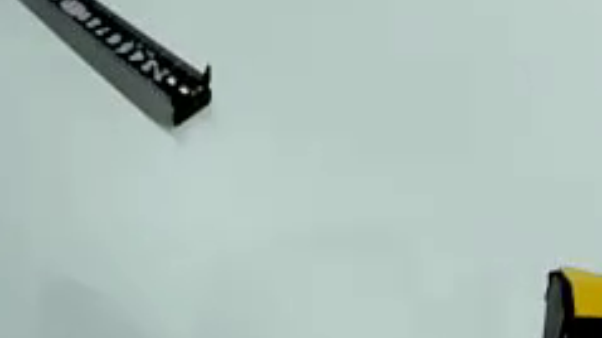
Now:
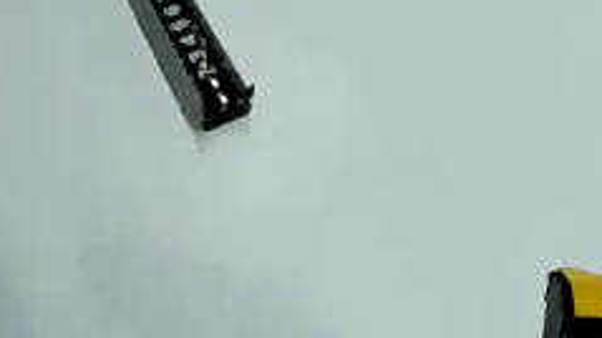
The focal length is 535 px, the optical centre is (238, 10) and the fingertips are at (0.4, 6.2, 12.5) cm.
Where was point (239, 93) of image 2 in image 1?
[197, 81]
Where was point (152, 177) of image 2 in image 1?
[132, 172]
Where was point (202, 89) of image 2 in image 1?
[165, 89]
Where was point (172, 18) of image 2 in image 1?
[116, 44]
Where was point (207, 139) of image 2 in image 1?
[180, 131]
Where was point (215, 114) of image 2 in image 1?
[183, 107]
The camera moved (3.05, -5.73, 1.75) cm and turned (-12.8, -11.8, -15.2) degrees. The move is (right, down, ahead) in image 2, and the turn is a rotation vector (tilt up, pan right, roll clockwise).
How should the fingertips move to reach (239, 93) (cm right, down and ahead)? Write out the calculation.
Match in image 1: (197, 81)
Lens distortion: small
Corrected for the turn = (197, 81) rotated by (12.8, 11.8, 15.2) degrees = (305, -37)
Parallax in y = -37 − 93 = -130 px
Pixels from centre = -37 − 10 = -47 px
Depth = (focal length × move down − pixels from centre × move ahead) / parallax = (535 × (-5.73) − (-47) × 1.75) / (-130) = (-3065.55 − (-82.25)) / (-130) = -2983.3 / (-130) = 22.9 cm
Right of the camera = (x − centre x) × depth / focal length = (239 − 238) × 22.9 / 535 = 0.0 cm
Down from the camera = (y − centre y) × depth / focal length = (93 − 10) × 22.9 / 535 = 3.6 cm
Offset = (right, down, depth) − fingertips = (0.0, 3.6, 22.9) − (0.4, 6.2, 12.5) = (-0.4, -2.6, 10.4) cm
Between the fingers? no
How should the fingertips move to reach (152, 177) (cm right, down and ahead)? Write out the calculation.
Match in image 1: (132, 172)
Lens distortion: small
Corrected for the turn = (132, 172) rotated by (12.8, 11.8, 15.2) degrees = (224, 30)
Parallax in y = 30 − 177 = -147 px
Pixels from centre = 30 − 10 = 20 px
Depth = (focal length × move down − pixels from centre × move ahead) / parallax = (535 × (-5.73) − 20 × 1.75) / (-147) = (-3065.55 − 35) / (-147) = -3100.55 / (-147) = 21.1 cm
Right of the camera ≈ -3.6 cm
Down from the camera ≈ 6.9 cm
Offset = (right, down, depth) − fingertips = (-3.6, 6.9, 21.1) − (0.4, 6.2, 12.5) = (-4.0, 0.7, 8.6) cm
Between the fingers? no
